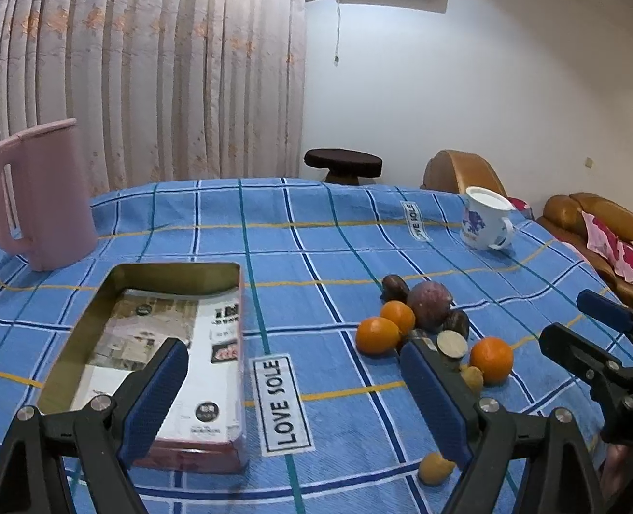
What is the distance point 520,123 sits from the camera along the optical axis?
198.3cm

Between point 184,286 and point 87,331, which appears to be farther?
point 184,286

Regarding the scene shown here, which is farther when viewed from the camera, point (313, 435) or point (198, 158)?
point (198, 158)

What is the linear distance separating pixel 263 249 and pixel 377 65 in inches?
98.96

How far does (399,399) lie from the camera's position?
220 mm

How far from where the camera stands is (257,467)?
0.159m

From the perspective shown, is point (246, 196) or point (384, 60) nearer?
point (246, 196)

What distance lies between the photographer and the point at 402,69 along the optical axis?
214.0 cm

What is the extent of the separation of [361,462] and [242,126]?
75.52 inches

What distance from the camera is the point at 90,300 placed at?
213mm

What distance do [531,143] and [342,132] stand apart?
1.809 m

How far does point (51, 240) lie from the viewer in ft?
0.988

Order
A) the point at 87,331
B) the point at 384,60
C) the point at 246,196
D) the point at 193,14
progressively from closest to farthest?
the point at 87,331
the point at 246,196
the point at 193,14
the point at 384,60

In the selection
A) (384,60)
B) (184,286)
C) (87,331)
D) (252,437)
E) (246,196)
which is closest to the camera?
(252,437)

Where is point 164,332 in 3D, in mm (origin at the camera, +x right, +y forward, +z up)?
(-147, 257, -74)

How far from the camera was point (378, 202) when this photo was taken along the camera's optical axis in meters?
0.531

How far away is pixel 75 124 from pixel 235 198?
0.303 m

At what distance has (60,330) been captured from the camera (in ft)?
0.724

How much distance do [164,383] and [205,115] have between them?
5.389ft

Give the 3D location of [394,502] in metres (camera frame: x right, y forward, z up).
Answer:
(0.055, 0.140, -0.159)

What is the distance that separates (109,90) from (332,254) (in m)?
1.116

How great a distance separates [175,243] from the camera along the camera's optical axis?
41.5cm

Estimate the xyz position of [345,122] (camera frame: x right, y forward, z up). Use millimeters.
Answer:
(281, 2518, 1224)
